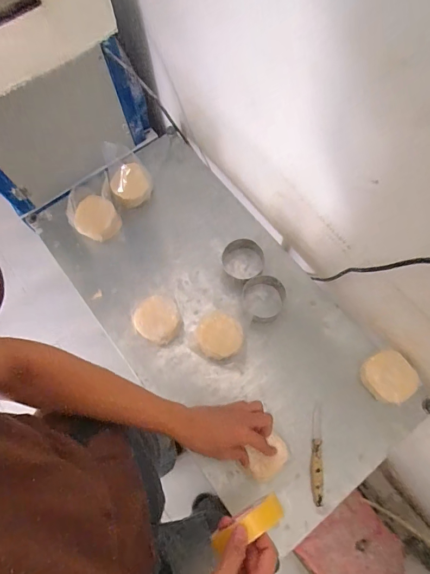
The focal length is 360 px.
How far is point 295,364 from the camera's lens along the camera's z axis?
682 millimetres

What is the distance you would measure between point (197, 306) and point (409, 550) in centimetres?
113.1

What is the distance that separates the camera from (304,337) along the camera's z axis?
0.69 m

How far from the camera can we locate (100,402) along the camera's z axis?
44.1 centimetres

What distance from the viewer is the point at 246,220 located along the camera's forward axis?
0.78m

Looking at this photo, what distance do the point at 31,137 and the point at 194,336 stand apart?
56.3 centimetres

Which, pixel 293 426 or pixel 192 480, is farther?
pixel 192 480

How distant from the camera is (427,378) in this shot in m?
0.62

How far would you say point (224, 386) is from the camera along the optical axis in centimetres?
66.6

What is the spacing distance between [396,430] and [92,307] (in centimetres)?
60.8

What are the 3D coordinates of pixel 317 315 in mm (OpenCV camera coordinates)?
(200, 55, 704)

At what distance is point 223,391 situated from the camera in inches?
26.00

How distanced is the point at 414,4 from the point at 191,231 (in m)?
0.52

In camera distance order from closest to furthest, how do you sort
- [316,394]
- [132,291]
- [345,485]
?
[345,485]
[316,394]
[132,291]

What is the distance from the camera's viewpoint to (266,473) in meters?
0.56

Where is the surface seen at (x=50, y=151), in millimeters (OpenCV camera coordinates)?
(-370, -305, 814)

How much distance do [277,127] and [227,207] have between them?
7.81 inches

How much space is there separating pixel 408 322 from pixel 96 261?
61.2 centimetres

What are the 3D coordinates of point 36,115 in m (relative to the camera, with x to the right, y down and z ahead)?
(-0.378, -0.363, 0.766)

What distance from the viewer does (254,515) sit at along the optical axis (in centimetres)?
44.5

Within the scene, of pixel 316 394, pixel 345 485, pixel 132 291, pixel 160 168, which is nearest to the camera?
pixel 345 485

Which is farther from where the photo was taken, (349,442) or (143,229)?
(143,229)
